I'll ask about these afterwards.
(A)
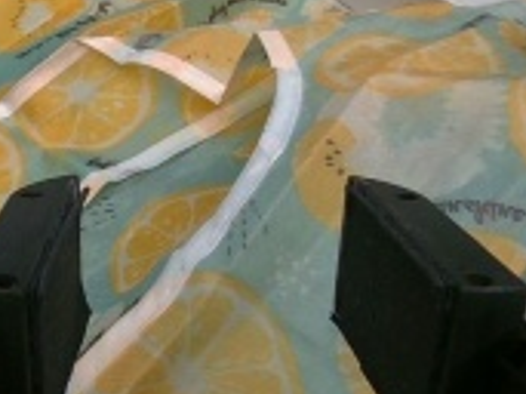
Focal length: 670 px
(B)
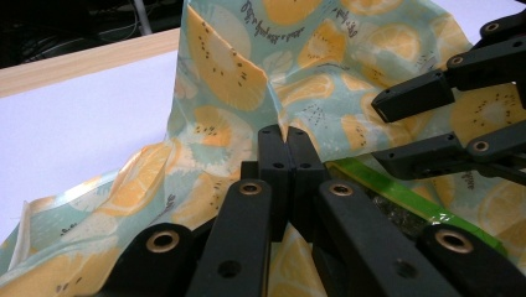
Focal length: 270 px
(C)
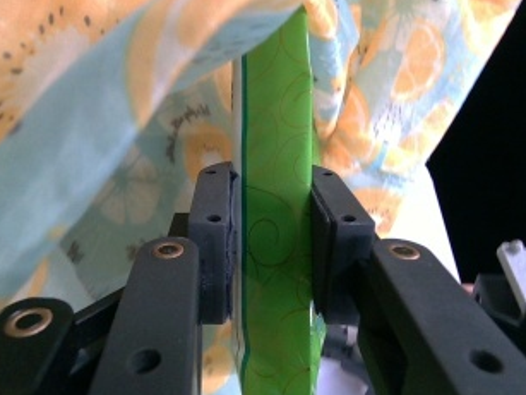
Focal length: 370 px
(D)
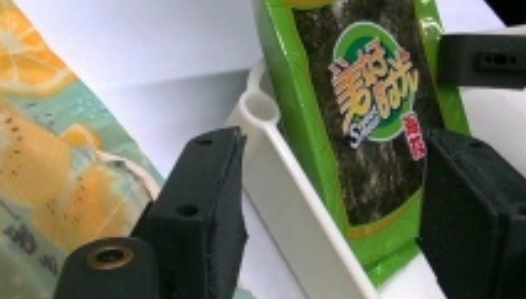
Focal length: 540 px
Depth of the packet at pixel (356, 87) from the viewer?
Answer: 213 mm
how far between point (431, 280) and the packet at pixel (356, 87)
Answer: 95 mm
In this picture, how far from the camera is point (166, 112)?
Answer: 228 mm
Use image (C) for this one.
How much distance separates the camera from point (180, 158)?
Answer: 189 mm
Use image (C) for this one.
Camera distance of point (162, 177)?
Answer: 175 mm
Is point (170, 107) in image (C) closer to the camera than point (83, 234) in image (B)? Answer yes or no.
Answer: No
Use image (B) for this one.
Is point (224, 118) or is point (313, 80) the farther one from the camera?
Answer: Point (313, 80)
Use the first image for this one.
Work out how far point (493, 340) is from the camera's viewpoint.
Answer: 82 mm
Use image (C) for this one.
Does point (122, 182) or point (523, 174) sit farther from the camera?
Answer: Point (523, 174)
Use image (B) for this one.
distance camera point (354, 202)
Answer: 69 mm
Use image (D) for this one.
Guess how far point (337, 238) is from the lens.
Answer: 178 mm
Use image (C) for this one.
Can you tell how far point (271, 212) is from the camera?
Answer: 92 mm
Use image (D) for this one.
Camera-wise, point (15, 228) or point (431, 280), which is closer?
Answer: Point (15, 228)
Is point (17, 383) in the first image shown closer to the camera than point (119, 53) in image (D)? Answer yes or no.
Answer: Yes
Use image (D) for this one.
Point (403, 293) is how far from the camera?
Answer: 226 mm
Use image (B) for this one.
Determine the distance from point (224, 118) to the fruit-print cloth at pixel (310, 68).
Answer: 76 mm
